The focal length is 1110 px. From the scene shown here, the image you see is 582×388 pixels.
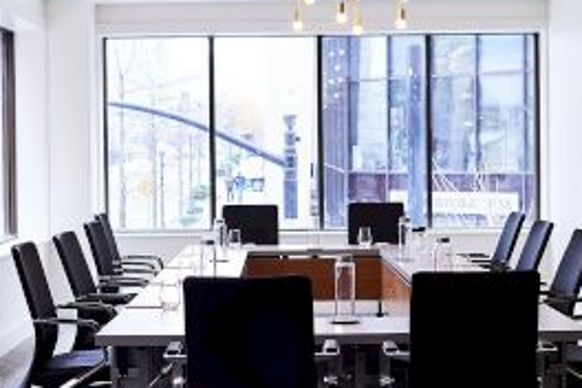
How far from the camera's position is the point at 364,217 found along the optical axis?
331 inches

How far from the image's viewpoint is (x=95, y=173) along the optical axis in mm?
10177

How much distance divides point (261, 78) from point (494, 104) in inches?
87.7

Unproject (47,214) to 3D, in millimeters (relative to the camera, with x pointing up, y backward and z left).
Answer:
(-185, -9783, 2150)

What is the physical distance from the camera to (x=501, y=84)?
10.6 metres

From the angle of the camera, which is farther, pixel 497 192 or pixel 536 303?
pixel 497 192

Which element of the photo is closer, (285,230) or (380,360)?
(380,360)

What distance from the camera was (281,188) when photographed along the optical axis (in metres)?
10.6

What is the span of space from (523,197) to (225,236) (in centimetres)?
419

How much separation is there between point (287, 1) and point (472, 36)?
5.97ft

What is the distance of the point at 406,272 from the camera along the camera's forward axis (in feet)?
20.2

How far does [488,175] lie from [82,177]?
3.79 m

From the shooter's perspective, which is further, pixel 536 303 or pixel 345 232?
pixel 345 232

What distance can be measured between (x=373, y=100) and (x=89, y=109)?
269 cm

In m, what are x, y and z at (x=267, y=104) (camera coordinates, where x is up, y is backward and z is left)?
(0.85, -10.61, 0.22)

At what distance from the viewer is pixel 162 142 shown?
10568 mm

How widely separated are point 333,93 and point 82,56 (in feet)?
7.86

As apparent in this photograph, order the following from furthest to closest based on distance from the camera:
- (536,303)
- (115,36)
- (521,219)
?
1. (115,36)
2. (521,219)
3. (536,303)

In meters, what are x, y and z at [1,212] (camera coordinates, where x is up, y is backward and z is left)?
(-0.16, -9.31, 2.44)

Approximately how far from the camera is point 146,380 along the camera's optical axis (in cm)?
418

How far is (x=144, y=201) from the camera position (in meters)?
10.5

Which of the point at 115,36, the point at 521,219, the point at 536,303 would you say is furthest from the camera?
the point at 115,36

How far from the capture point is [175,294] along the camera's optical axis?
16.8ft
